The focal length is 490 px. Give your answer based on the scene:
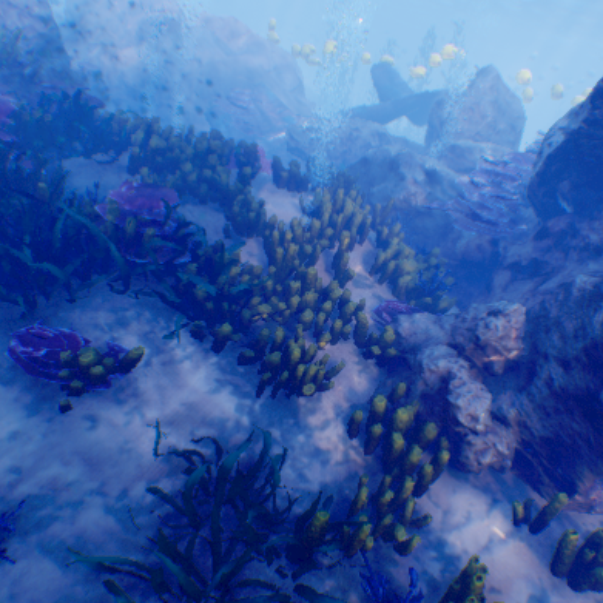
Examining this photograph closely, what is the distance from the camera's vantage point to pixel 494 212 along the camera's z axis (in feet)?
30.4

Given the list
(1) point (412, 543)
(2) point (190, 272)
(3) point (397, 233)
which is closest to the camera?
(1) point (412, 543)

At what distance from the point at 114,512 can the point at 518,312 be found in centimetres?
501

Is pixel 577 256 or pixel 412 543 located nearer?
pixel 412 543

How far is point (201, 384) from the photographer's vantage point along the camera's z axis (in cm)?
599

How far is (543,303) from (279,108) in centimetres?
1449

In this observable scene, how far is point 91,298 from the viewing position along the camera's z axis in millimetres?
6302

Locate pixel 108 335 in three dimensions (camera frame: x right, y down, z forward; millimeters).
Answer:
(-2248, 414, 6028)

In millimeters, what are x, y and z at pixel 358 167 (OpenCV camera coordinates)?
(1448, -3273, 12174)

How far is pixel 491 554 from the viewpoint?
515 centimetres

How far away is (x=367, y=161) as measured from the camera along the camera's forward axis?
12.0 metres

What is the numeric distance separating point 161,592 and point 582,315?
5.11m

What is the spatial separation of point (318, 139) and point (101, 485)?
1303 centimetres

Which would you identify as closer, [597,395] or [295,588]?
[295,588]

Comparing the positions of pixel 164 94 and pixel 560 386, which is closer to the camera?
pixel 560 386

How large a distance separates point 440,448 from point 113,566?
336 cm

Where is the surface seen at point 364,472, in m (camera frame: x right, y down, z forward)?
(0.72, 1.91, 5.38)

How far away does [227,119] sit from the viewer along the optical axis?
60.7ft

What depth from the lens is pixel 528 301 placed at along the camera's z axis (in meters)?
6.87

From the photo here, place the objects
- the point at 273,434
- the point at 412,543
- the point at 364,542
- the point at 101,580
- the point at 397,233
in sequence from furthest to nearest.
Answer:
the point at 397,233, the point at 273,434, the point at 412,543, the point at 364,542, the point at 101,580

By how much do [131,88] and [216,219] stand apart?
12.3m

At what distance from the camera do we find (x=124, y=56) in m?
18.3

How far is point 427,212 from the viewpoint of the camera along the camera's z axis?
1077cm
